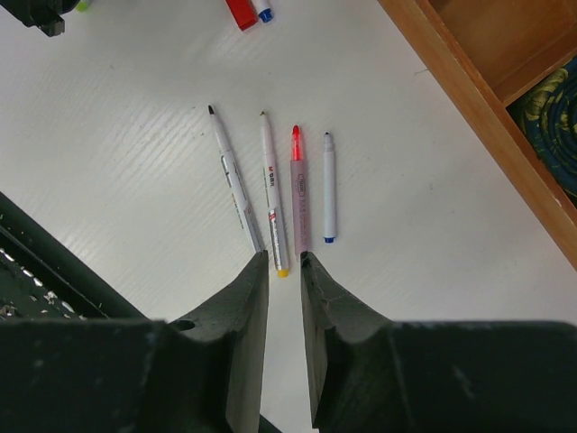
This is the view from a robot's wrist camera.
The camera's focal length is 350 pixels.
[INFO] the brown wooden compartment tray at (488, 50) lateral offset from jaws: Right by 13.7 centimetres
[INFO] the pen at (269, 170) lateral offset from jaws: Left by 1.2 centimetres
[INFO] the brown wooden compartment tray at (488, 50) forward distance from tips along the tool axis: 15.3 centimetres
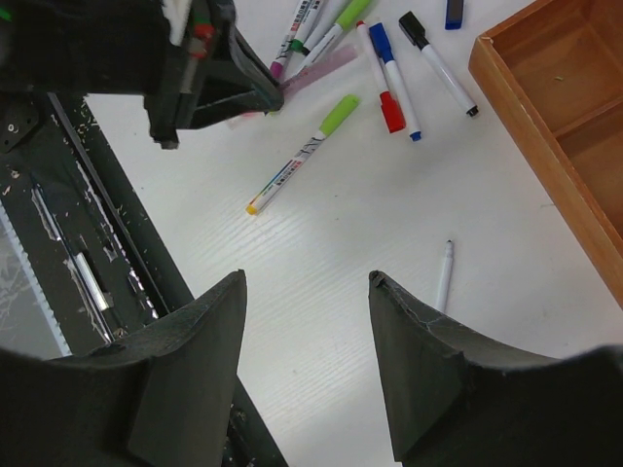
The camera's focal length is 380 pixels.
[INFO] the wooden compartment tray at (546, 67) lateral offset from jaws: Right by 18.5 centimetres
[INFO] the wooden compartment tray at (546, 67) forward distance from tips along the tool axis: 20.3 centimetres
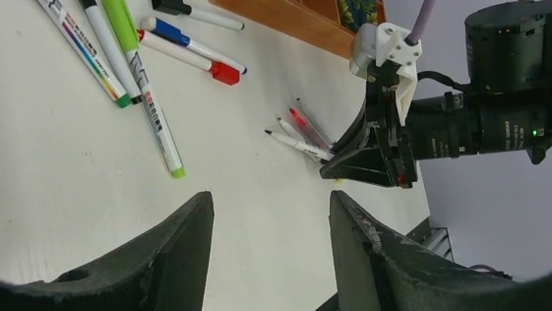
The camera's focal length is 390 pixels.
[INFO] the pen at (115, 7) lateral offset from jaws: Left by 10.9 centimetres
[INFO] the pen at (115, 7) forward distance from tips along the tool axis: 17.0 centimetres
